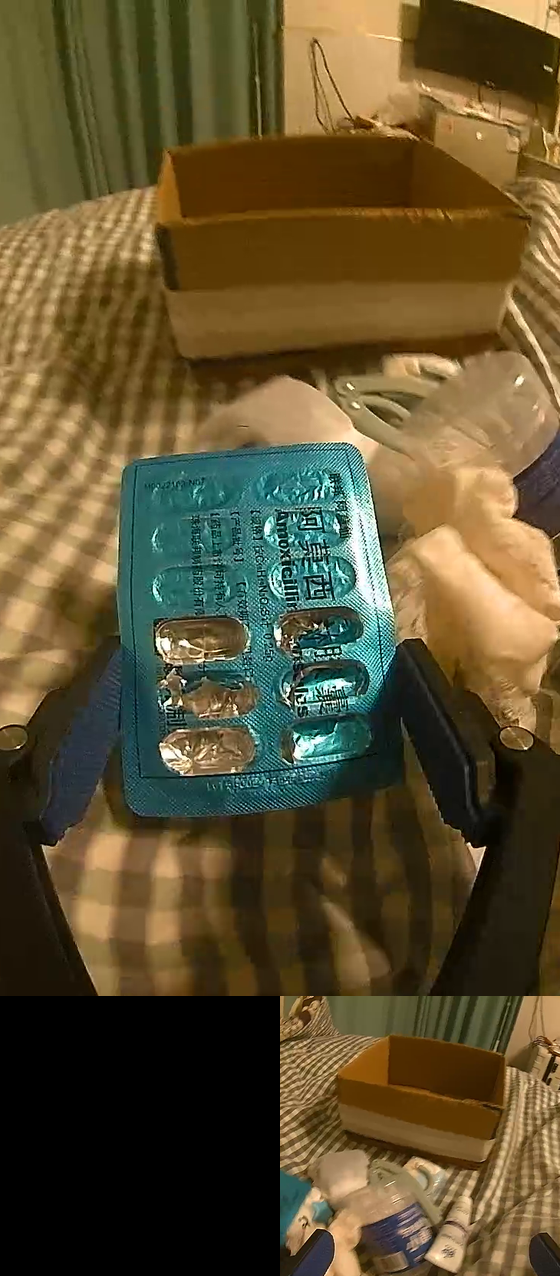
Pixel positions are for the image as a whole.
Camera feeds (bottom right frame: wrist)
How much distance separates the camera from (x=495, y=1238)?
0.602ft

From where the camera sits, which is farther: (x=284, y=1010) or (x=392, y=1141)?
(x=284, y=1010)

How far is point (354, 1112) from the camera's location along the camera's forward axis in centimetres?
31.3

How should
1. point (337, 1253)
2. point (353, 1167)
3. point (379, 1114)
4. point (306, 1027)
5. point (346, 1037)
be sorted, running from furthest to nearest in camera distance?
point (346, 1037) → point (306, 1027) → point (379, 1114) → point (353, 1167) → point (337, 1253)

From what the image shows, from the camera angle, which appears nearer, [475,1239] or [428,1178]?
[475,1239]

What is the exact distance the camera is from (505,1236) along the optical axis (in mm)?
178

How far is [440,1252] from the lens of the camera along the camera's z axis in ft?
0.599

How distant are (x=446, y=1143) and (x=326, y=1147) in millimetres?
184

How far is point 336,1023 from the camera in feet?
3.749

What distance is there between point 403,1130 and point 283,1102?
9.86 inches

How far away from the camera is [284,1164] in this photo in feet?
0.937

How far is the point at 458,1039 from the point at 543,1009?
91.6 cm

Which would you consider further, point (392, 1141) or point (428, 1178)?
point (392, 1141)

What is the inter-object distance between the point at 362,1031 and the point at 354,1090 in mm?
1309

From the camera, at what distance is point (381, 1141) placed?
336 mm

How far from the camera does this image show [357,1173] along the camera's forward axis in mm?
263

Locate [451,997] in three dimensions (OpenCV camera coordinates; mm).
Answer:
(281, -1359, 1998)

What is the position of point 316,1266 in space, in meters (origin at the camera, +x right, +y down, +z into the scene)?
(-0.045, 0.054, 0.081)

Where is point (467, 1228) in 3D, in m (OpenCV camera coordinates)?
(0.049, 0.094, 0.225)

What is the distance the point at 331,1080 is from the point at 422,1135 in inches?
11.16

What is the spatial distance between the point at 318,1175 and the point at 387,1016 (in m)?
1.674

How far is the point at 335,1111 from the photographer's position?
1.353 ft

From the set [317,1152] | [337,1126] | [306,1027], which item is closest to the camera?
[317,1152]
